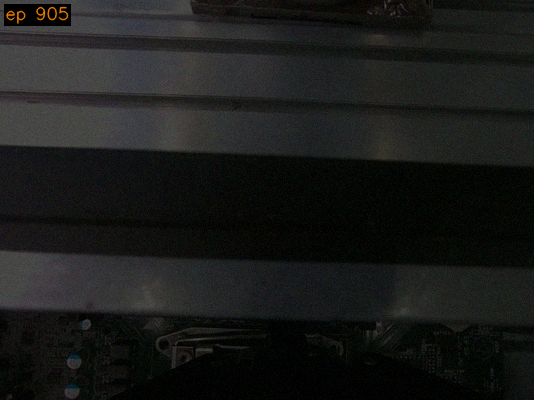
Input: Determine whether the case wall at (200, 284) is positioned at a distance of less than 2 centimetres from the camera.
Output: no
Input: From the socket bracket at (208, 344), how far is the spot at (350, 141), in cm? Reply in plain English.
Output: It comes to 15.3 centimetres.
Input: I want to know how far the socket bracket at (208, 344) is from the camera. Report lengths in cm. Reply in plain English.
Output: Roughly 17.8 centimetres.
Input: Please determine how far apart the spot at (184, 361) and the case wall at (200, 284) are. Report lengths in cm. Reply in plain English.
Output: Close to 16.2 centimetres.
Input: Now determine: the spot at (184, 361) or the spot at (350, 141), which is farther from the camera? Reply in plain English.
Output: My answer is the spot at (350, 141).
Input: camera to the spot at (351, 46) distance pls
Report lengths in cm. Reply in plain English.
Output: 22.2 centimetres from the camera.
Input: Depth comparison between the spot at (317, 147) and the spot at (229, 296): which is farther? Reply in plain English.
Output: I think the spot at (317, 147).
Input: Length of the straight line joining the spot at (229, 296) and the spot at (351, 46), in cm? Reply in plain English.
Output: Just about 22.7 centimetres.
